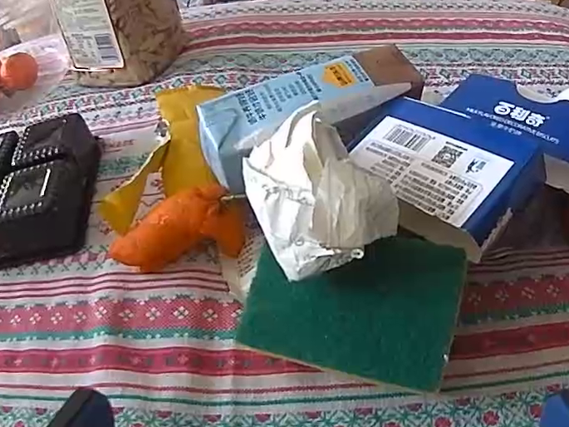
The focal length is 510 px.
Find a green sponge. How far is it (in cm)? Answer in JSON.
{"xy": [377, 317], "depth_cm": 19.8}
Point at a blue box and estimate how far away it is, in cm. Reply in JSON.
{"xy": [460, 175], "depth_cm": 21.3}
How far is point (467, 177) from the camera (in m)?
0.210
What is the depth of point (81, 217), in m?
0.290
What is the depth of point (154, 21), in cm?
38.3
